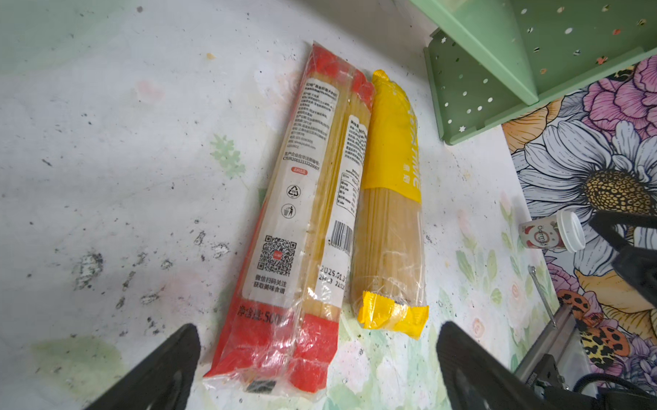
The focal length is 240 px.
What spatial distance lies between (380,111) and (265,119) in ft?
0.448

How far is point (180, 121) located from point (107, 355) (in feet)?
0.469

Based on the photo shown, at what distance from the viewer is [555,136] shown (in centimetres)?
57.8

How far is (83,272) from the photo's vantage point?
132 mm

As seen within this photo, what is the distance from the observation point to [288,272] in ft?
0.563

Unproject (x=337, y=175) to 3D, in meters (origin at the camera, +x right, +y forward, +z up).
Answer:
(0.007, 0.213, 0.024)

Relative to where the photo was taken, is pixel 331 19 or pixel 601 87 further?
pixel 601 87

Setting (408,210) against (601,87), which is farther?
(601,87)

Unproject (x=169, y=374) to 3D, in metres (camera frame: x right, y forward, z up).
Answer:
(-0.049, 0.075, -0.049)

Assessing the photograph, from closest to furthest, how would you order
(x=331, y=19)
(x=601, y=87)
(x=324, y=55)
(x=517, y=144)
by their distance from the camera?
(x=324, y=55)
(x=331, y=19)
(x=601, y=87)
(x=517, y=144)

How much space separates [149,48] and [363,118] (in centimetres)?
18.7

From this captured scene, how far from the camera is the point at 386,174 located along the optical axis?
0.259 meters

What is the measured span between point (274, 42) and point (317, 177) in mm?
149

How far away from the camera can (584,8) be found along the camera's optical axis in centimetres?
28.2

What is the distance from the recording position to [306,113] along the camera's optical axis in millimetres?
220

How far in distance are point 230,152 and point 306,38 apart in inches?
6.63

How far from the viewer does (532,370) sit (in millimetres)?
397

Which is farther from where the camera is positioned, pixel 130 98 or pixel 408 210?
pixel 408 210

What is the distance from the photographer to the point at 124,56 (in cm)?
16.5

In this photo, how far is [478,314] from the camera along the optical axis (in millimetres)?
356

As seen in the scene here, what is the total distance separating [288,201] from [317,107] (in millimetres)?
92

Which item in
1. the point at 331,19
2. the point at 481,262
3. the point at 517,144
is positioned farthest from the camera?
the point at 517,144

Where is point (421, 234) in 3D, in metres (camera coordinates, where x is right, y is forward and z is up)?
(0.097, 0.263, -0.029)
